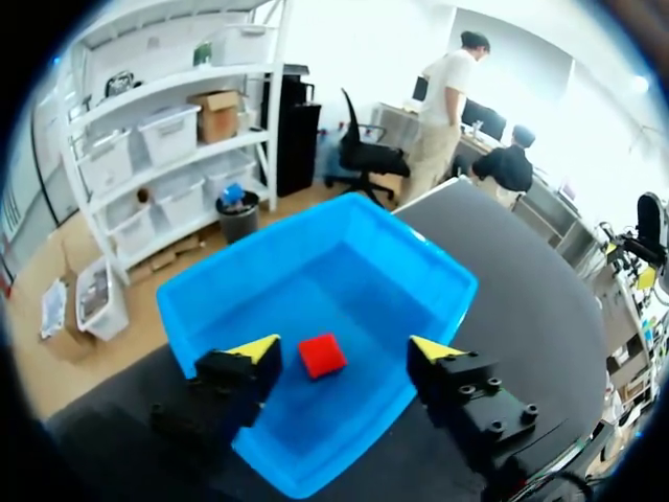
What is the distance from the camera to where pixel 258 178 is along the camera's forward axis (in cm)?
137.4

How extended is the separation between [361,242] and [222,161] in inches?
51.78

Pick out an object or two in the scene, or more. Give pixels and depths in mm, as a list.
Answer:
- red cube (321, 355): 157 mm

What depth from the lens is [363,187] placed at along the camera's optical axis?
1677 mm

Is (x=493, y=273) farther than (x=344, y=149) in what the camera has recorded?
No

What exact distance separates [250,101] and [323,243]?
1.476m

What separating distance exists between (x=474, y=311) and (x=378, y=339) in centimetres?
14.7

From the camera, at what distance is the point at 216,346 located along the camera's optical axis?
165 mm

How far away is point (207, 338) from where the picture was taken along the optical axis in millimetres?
166

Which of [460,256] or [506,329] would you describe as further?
[460,256]

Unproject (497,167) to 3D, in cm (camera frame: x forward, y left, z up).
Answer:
(111.6, -101.2, 58.3)

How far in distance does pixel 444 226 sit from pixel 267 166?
118.6cm

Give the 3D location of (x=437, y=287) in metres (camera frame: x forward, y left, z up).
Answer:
(0.215, -0.098, -0.032)

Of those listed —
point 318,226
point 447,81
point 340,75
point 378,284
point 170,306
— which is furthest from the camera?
point 340,75

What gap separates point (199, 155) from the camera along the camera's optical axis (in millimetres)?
811

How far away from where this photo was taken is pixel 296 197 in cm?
164.5

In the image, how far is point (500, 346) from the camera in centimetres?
21.6

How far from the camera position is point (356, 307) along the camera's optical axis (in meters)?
0.227
